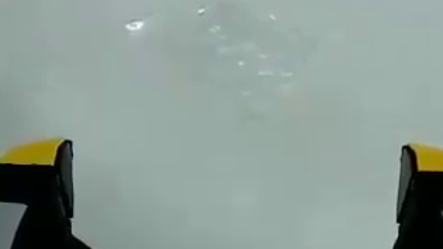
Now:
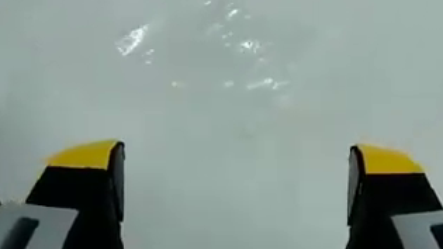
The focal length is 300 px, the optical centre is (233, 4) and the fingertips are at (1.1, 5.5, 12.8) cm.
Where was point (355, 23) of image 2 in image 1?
[355, 35]
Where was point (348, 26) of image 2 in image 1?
[348, 36]
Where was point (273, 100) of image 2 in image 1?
[273, 98]
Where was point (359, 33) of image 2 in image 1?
[359, 43]
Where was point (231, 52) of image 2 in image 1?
[233, 51]
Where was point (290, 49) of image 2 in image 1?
[292, 55]
